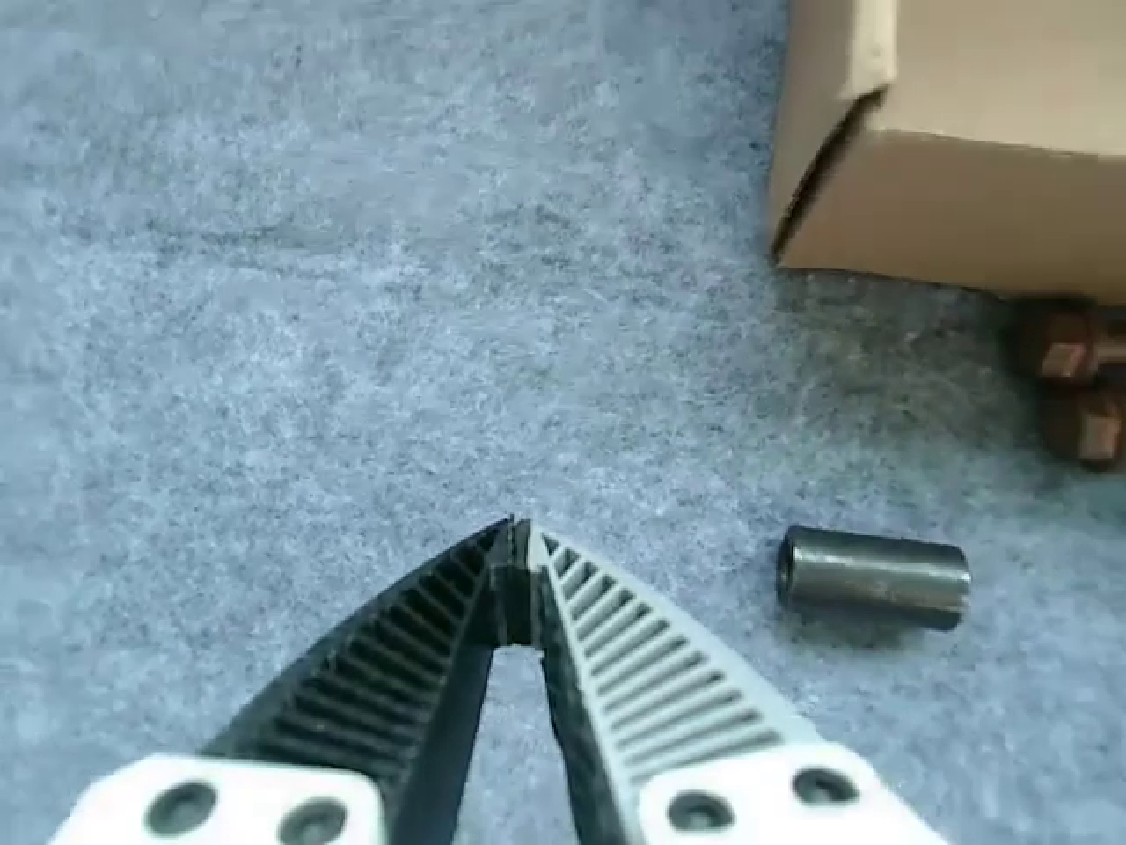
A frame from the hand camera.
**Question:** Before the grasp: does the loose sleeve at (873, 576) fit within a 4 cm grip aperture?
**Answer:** yes

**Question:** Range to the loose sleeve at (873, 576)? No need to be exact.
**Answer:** about 0.16 m

